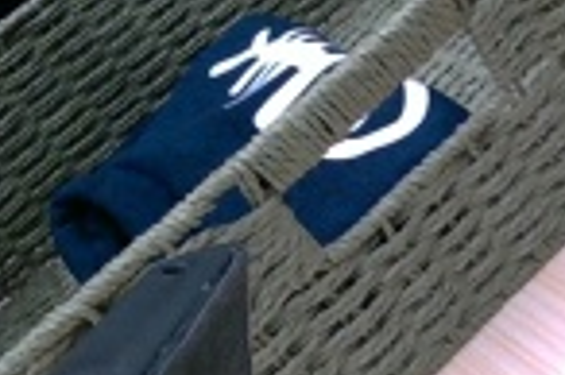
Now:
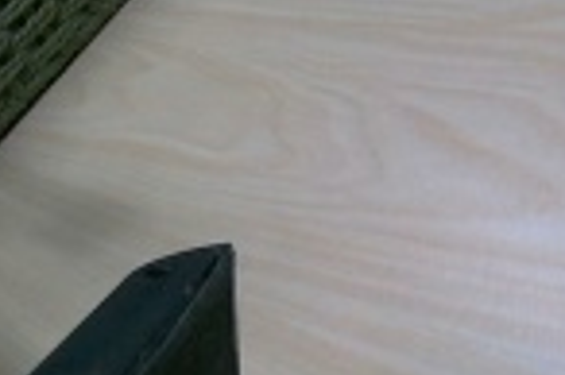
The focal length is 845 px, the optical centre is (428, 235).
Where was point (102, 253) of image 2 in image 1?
out of view
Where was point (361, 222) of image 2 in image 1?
out of view
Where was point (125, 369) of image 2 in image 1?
on the gripper
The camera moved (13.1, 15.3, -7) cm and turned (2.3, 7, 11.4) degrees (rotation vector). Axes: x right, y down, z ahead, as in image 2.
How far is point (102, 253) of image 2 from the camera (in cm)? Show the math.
Same point in image 1: out of view, so can't triangulate
Estimated depth ≈ 27.4 cm
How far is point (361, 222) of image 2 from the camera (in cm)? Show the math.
Same point in image 1: out of view, so can't triangulate
Estimated depth ≈ 22.3 cm
